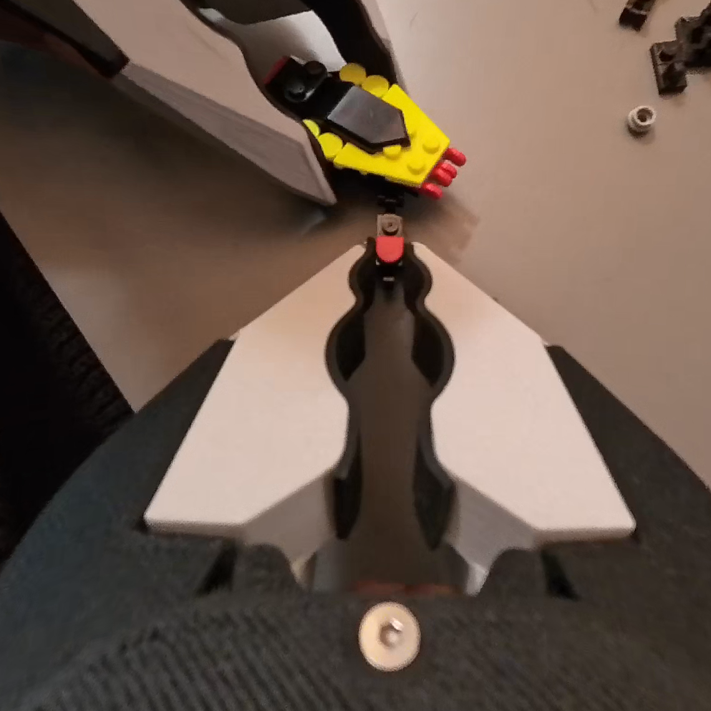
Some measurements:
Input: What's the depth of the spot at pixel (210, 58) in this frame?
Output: 10.9 cm.
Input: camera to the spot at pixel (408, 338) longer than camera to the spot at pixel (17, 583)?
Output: Yes.
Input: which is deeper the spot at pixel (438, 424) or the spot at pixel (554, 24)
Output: The spot at pixel (554, 24).
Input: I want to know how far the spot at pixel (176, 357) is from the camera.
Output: 16.3 cm.
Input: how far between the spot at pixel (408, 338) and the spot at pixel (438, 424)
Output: 7.4 cm.
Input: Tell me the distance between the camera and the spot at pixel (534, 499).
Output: 6.8 cm.
